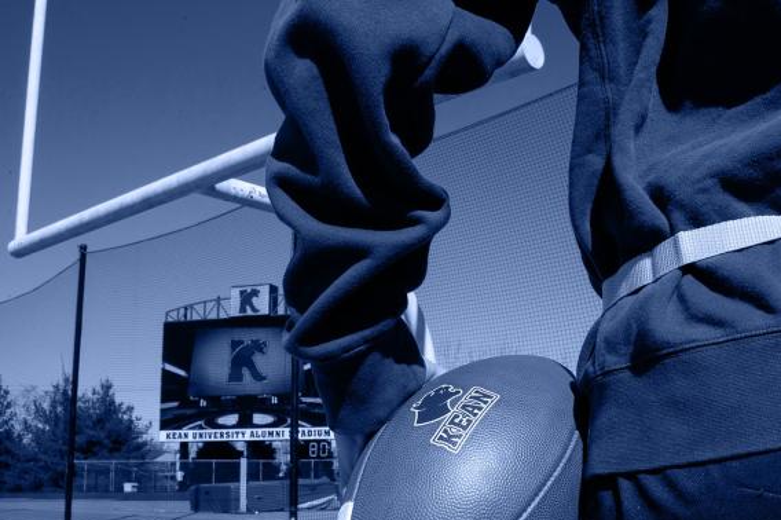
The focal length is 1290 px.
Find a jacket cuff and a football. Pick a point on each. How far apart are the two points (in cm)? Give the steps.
Jacket cuff: pixel (370, 381), depth ≈ 106.4 cm
Football: pixel (461, 508), depth ≈ 104.9 cm
Offset in the image plane ≈ 12.7 cm
Depth offset = 106.4 - 104.9 = 1.5 cm
Straight-line distance = √(offset in the image plane² + depth offset²) = √(12.7² + 1.5²) = 12.8 cm
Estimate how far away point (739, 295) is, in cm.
88.3
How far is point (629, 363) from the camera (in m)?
0.921
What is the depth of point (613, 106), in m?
0.992
